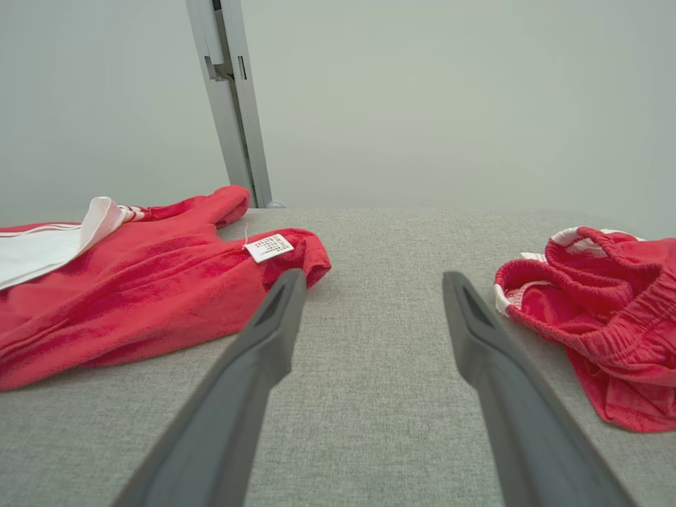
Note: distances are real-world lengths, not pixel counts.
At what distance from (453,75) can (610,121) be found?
1.014ft

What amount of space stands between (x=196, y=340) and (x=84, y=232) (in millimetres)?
160

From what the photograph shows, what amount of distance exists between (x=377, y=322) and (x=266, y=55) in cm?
52.1

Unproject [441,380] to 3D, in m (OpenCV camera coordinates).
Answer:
(0.060, 0.074, 0.199)

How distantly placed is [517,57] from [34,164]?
0.916m

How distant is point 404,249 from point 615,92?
0.566 metres

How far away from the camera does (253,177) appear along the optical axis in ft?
2.282

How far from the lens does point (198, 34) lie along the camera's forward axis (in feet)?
1.845

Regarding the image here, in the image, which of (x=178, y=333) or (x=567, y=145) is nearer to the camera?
(x=178, y=333)

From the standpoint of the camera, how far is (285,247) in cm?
23.3

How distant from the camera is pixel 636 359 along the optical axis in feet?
0.529

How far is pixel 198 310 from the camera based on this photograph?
0.707ft

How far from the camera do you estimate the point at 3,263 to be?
0.313 m

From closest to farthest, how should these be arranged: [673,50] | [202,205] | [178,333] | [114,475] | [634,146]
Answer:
[114,475], [178,333], [202,205], [673,50], [634,146]

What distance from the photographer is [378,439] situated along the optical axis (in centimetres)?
17.4

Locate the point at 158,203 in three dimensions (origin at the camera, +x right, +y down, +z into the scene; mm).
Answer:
(-366, -101, 730)

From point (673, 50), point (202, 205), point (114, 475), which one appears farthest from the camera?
point (673, 50)

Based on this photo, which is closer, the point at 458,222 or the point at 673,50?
the point at 458,222

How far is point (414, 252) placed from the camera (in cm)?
30.9

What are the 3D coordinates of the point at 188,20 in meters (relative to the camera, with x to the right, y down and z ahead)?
(-0.236, -0.367, 0.550)

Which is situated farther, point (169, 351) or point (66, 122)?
point (66, 122)

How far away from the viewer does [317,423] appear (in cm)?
18.2

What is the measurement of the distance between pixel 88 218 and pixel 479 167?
615 millimetres
